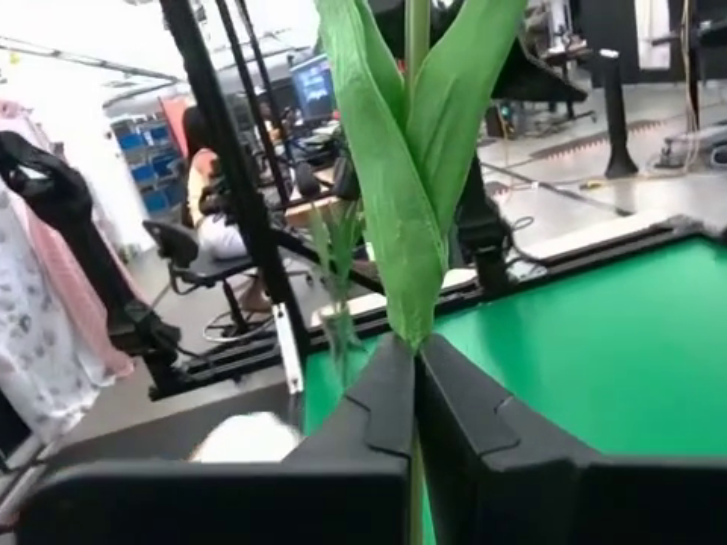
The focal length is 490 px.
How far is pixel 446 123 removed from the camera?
0.341 ft

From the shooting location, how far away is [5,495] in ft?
8.303

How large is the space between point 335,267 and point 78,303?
11.000ft

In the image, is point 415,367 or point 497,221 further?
point 497,221

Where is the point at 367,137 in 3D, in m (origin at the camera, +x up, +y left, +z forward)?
(0.029, -0.001, 0.105)

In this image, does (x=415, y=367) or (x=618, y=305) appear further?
(x=618, y=305)

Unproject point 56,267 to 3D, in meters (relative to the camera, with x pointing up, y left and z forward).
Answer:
(0.036, 2.057, 3.293)

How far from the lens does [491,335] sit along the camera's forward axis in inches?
30.77

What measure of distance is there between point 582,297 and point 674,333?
0.173m

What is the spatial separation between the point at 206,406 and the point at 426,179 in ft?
9.702

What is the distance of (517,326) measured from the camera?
2.568ft

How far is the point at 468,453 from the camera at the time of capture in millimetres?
71

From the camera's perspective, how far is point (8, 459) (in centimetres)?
273.5

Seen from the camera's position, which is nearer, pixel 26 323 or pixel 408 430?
pixel 408 430

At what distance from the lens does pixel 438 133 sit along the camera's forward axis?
0.105 metres

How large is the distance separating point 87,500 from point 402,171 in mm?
83

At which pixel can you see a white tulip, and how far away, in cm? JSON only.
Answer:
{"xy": [415, 168], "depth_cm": 10.4}

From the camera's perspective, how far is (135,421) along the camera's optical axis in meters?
2.887
